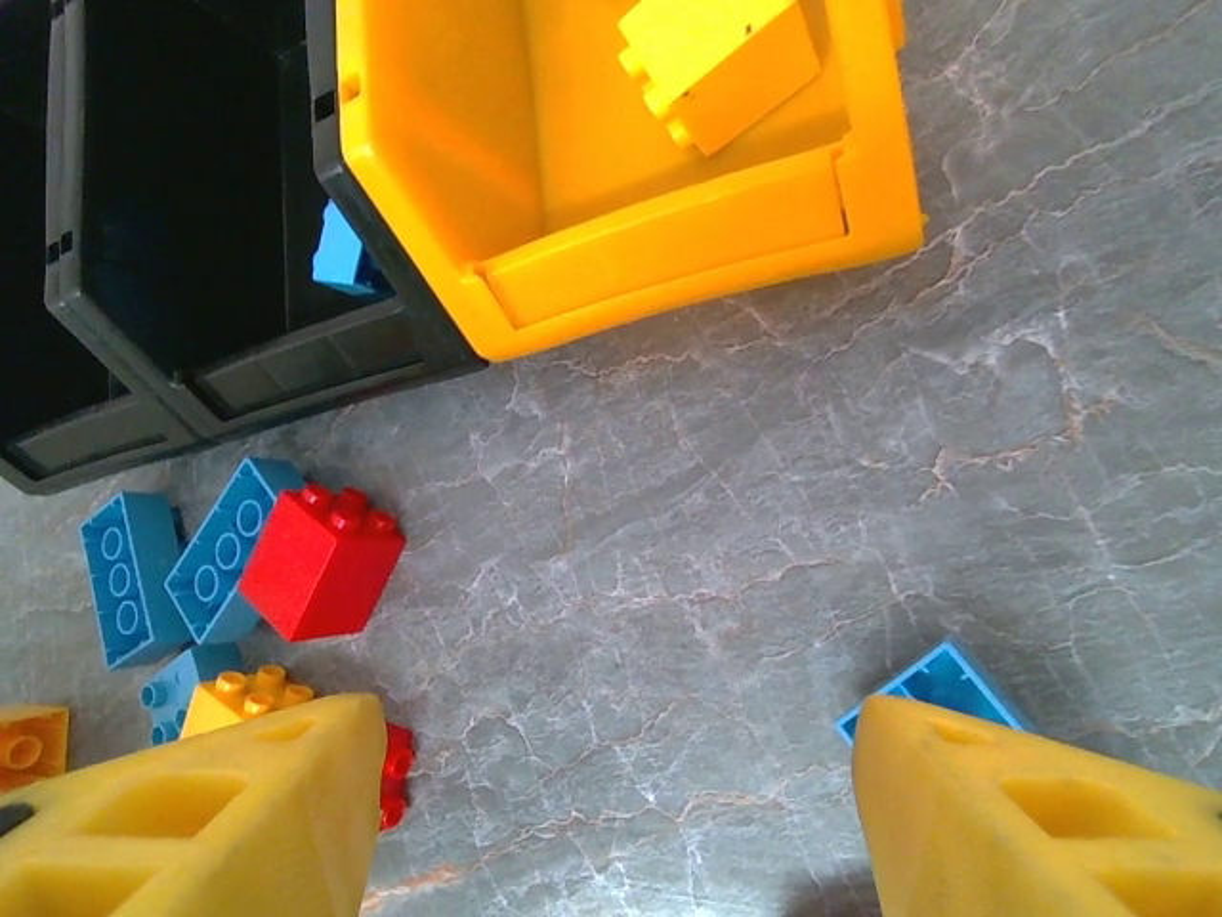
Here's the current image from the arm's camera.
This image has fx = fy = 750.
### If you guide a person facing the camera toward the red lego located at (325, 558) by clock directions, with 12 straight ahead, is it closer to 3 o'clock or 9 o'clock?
3 o'clock

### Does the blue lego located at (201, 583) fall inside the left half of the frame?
yes

